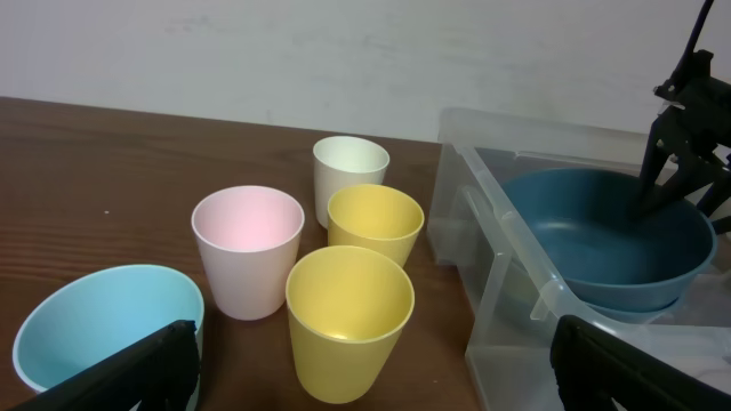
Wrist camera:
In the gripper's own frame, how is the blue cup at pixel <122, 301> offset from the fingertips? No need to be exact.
14cm left, 7cm down, 9cm forward
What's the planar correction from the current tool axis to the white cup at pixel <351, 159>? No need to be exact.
2cm left, 5cm down
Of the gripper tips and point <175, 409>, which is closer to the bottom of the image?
point <175, 409>
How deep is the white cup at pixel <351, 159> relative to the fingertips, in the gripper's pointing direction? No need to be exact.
~30cm
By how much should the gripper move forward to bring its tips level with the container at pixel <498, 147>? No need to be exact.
~30cm
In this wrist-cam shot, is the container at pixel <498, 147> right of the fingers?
yep
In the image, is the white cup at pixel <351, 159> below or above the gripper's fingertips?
above
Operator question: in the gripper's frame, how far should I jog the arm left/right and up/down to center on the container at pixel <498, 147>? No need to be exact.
14cm right, 4cm down
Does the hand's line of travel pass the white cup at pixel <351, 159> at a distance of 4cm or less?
nope
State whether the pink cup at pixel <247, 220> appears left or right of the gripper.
left
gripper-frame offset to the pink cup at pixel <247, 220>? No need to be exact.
10cm left, 7cm down, 19cm forward
